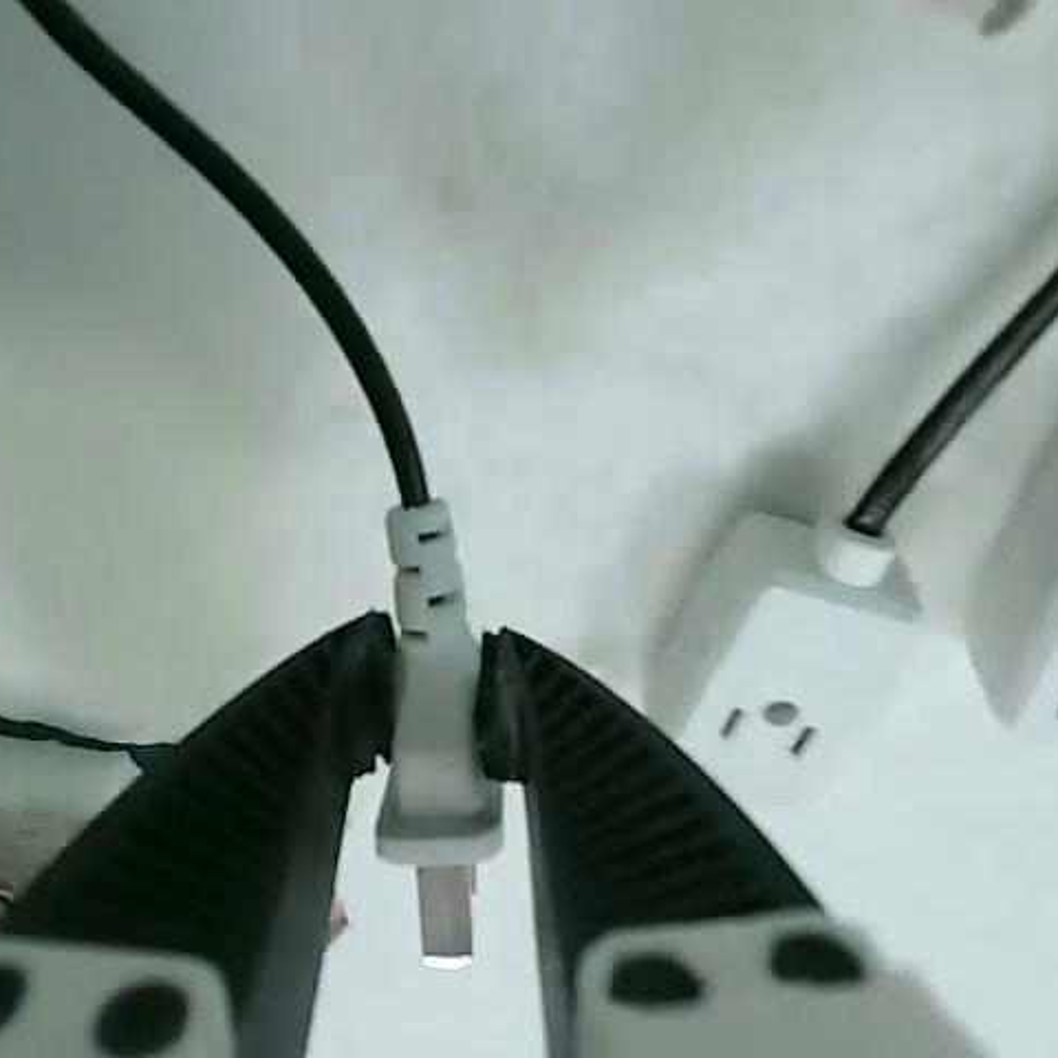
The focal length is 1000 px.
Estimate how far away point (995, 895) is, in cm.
20.4
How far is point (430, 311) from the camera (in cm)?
14.6
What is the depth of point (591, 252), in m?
0.14
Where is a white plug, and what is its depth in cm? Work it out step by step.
Location: (783, 655)
Edge pixels: (688, 602), (882, 703)
Size in the image = √((882 − 688)² + (703 − 602)²) = 219 px
True size ≈ 3.3 cm
Depth = focal length × true size ÷ size in the image = 1000 × 3.3 ÷ 219 = 15.1 cm
